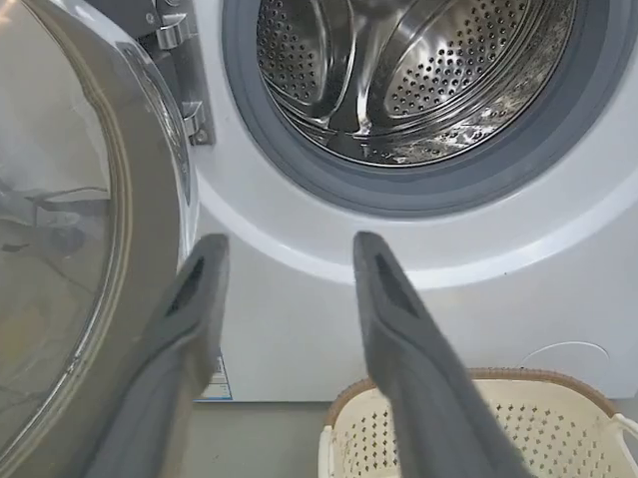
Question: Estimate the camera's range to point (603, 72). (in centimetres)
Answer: 40.4 cm.

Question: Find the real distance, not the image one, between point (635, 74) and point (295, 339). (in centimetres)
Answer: 42.9 cm.

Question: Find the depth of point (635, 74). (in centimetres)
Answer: 40.8 cm.

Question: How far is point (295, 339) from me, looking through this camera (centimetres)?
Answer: 58.0 cm.

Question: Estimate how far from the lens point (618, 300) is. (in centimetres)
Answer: 53.5 cm.

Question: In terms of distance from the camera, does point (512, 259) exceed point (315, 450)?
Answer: No.

